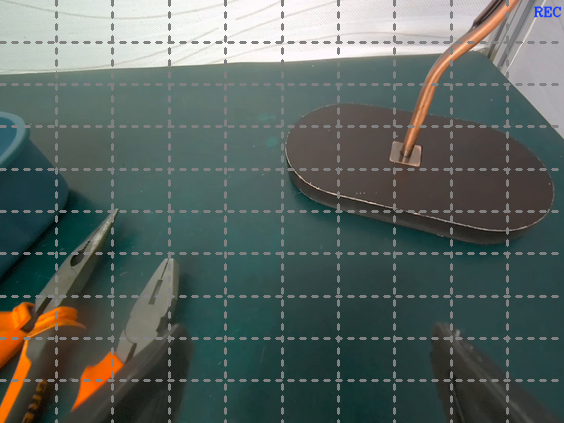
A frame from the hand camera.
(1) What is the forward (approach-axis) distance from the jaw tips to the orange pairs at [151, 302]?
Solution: 0.055 m.
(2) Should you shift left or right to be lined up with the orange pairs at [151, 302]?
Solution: Left.
